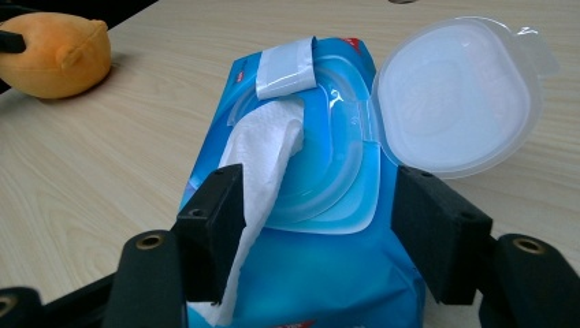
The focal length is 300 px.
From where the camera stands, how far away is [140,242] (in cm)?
6.5

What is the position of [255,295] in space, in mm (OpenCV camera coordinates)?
(-12, 45, 100)

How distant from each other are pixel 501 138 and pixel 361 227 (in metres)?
0.065

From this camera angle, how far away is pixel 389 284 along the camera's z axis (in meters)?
0.107

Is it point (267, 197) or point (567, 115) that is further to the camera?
point (567, 115)

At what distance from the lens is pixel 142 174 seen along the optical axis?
10.94 inches

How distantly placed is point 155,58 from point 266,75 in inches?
13.80

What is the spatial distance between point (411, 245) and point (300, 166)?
0.075 m

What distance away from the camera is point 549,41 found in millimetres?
258

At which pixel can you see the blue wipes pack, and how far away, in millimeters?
(322,272), 117 millimeters

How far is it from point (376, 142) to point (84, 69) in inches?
17.09

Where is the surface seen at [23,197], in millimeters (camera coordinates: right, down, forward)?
(-271, 34, 301)

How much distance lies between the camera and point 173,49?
460 mm

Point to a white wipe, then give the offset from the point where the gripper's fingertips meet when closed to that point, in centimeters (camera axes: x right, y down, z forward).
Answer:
[264, 146], offset (-2.1, -1.5, 3.7)

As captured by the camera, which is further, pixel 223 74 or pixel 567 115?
pixel 223 74

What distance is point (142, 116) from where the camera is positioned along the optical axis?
347 mm

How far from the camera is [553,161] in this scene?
0.604ft

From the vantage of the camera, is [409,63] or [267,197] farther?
[409,63]

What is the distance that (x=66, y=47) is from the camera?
1.253ft
